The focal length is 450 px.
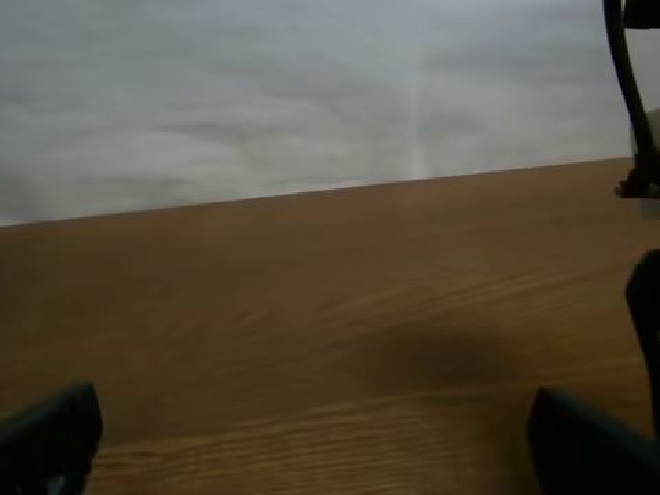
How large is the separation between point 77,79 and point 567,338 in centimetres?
59.1

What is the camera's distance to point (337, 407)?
0.312 meters

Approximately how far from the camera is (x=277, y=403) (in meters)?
0.316

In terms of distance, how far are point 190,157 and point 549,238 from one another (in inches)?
17.95

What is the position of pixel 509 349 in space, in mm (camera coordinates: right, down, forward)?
(141, 81, 358)

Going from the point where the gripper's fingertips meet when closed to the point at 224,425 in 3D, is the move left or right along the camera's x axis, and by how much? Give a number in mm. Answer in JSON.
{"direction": "left", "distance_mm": 68}

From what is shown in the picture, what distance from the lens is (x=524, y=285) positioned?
433 millimetres

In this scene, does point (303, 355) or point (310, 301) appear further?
point (310, 301)

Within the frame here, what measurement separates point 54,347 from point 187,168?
0.993 feet

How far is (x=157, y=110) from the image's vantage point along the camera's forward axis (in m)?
0.558

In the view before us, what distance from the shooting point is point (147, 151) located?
1.904 feet

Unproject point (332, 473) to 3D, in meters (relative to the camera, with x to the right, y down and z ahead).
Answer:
(0.001, 0.137, 0.269)

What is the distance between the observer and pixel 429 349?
1.181 feet

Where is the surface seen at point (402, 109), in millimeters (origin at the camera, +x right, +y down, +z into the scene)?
(99, -190, 619)

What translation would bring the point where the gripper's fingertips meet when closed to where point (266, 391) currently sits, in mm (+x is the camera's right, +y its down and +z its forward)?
(-43, 70, 229)

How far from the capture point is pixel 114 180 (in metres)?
0.588

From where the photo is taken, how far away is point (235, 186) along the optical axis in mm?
626

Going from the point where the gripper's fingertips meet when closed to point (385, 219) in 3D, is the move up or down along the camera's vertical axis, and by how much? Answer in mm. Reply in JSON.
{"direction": "up", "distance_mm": 71}

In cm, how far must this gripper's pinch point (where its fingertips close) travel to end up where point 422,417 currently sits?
23.1

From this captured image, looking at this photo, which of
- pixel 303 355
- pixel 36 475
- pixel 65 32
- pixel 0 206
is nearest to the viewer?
pixel 36 475

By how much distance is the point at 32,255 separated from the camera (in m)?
0.512

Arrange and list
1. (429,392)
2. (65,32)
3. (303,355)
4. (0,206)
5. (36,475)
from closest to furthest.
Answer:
1. (36,475)
2. (429,392)
3. (303,355)
4. (65,32)
5. (0,206)

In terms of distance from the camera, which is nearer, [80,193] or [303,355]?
[303,355]

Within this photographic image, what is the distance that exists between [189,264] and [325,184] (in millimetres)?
248

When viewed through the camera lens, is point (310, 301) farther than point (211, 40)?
No

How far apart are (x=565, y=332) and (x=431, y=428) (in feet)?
0.518

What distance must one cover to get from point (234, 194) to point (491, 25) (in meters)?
0.410
